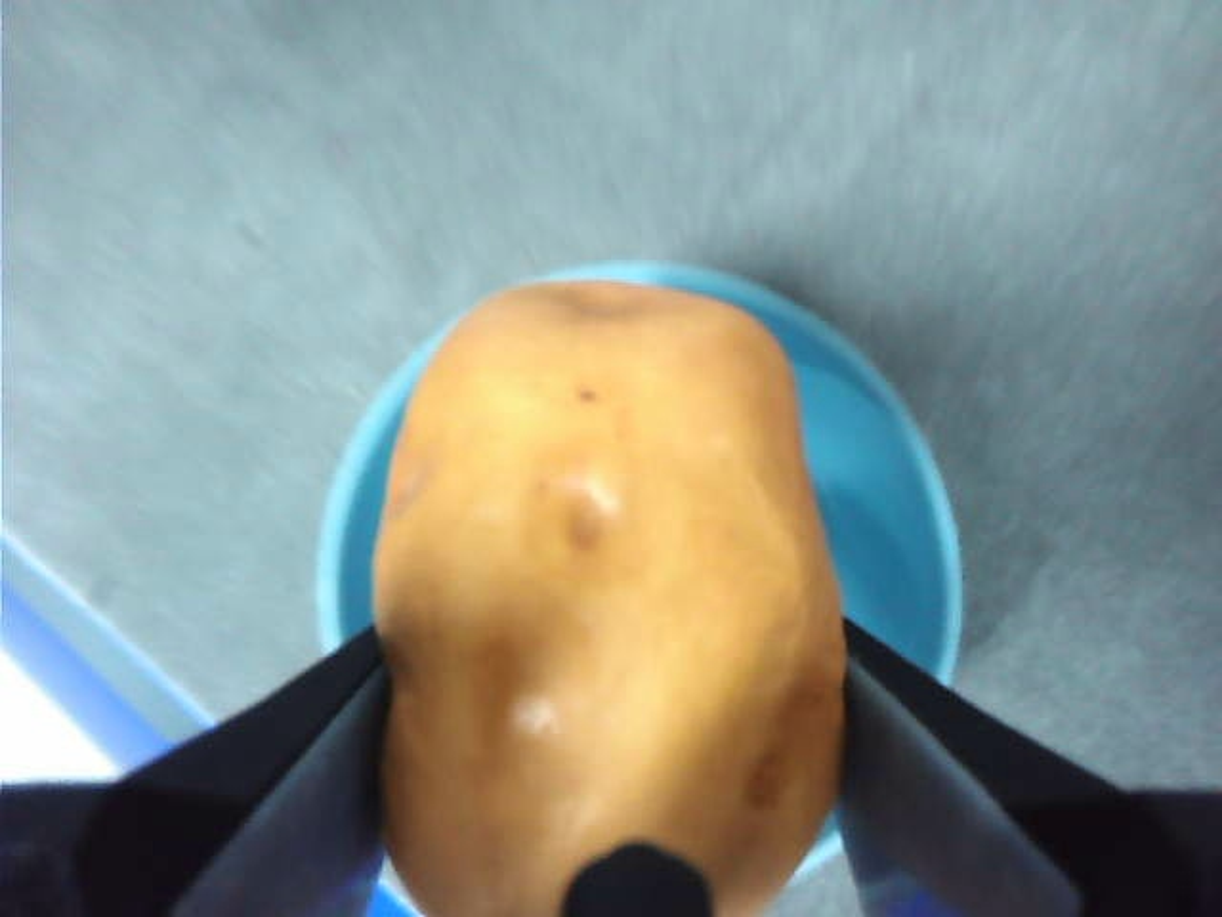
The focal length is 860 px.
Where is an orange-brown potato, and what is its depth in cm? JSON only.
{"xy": [608, 597], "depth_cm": 8.7}
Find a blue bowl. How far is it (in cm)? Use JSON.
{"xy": [884, 505], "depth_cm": 17.4}
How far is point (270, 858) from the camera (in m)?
0.081
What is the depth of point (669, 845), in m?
0.082
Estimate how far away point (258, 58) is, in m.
0.249
